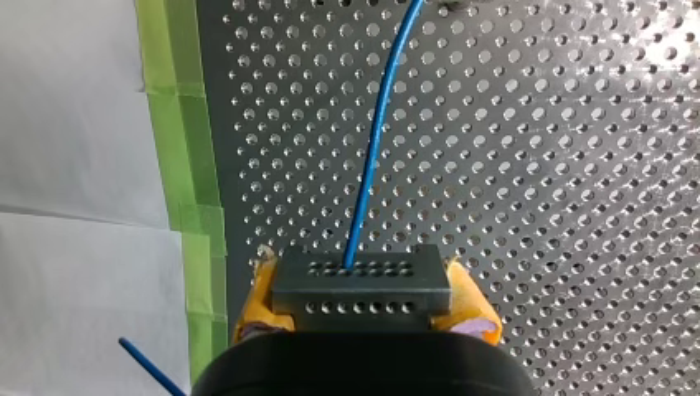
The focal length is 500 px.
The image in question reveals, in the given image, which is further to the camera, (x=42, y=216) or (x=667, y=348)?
(x=42, y=216)

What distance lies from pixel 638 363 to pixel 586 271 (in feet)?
0.314

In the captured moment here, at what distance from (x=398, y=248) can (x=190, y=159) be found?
19.0cm

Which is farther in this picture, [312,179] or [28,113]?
[28,113]

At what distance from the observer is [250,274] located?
1.467 ft

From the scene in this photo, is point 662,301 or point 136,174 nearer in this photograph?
point 662,301

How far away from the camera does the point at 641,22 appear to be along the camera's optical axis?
13.02 inches

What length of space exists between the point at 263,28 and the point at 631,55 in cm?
26.0

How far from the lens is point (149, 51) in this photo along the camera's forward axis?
1.293 feet

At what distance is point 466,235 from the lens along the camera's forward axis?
1.313 ft

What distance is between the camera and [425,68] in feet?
1.192

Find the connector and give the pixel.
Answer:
(360, 278)

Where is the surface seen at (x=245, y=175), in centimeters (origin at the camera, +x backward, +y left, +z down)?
(-41.6, 9.0, -3.0)

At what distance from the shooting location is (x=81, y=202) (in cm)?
45.5

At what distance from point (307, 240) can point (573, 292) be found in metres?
0.222

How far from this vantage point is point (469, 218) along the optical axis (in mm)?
396

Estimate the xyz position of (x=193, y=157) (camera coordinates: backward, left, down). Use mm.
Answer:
(-418, 133, -46)

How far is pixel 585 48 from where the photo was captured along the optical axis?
1.122 ft
